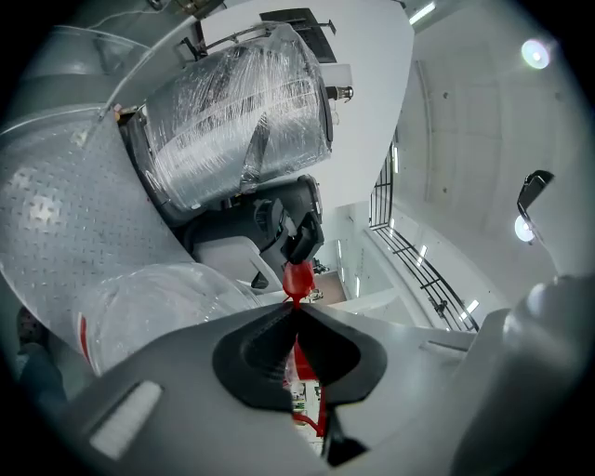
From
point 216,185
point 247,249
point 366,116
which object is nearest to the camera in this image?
point 216,185

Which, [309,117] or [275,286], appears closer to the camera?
[309,117]

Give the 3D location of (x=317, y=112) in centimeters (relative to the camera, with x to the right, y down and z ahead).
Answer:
(8.0, -48.0, 41.5)

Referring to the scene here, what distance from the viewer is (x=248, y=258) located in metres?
0.74

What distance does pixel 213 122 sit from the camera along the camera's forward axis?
0.39 meters

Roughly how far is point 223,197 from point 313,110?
22.01 inches

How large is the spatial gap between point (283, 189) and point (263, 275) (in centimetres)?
88.4

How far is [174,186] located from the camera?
0.51m

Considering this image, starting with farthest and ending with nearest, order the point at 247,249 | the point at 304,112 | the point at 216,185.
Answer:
the point at 247,249
the point at 216,185
the point at 304,112

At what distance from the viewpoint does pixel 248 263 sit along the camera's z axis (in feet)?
2.49

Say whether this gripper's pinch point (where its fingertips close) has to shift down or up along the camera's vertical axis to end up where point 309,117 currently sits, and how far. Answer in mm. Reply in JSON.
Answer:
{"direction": "up", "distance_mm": 513}

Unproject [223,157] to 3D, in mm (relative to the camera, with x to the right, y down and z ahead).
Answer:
(-287, -335, 481)

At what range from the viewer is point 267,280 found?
824 mm

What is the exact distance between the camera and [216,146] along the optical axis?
449 mm

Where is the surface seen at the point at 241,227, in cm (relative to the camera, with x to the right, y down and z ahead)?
(-28.5, -7.4, 71.3)

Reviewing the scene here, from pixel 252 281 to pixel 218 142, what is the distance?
0.73 m

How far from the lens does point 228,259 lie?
2.475ft

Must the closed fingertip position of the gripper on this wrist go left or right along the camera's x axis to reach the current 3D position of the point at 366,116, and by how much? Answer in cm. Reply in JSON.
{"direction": "right", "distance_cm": 77.1}

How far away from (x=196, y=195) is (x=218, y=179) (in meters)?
0.14

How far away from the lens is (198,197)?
58.0 cm

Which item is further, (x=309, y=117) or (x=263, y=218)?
(x=263, y=218)

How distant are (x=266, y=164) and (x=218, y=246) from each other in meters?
0.49

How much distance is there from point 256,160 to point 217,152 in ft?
0.53

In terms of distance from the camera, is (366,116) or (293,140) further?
(366,116)

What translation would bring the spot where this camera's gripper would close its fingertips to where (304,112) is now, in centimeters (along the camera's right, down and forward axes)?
(2.4, -52.8, 30.3)

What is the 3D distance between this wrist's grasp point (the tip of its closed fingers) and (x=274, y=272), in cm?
71.3

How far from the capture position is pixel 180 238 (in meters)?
0.73
